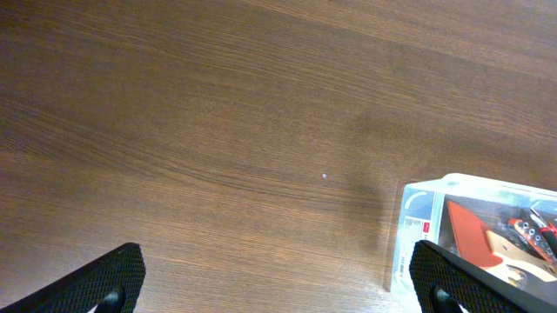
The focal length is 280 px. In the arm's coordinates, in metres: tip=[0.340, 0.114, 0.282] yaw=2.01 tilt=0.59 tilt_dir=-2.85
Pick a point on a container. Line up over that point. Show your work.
Container: at (417, 202)
Spot straight below the gripper: (257, 209)
Error right in the image ≈ 0.233 m
Error up in the image ≈ 0.012 m
Image right, in the arm's axes = (cos(yaw), sin(yaw)) = (cos(2.01), sin(2.01)) = (-0.425, 0.905)
Image up, in the arm's axes = (-sin(yaw), cos(yaw)) = (-0.905, -0.425)
Move = error right × image right + error up × image up = 0.233 × (-0.425, 0.905) + 0.012 × (-0.905, -0.425) = (-0.110, 0.206) m
Goal = tip + move = (0.340, 0.114) + (-0.110, 0.206) = (0.230, 0.320) m
Length of the move = √((-0.110)² + 0.206²) = 0.234 m
Lined up before moving (within 0.02 m)? 0.234 ≥ 0.02, so no
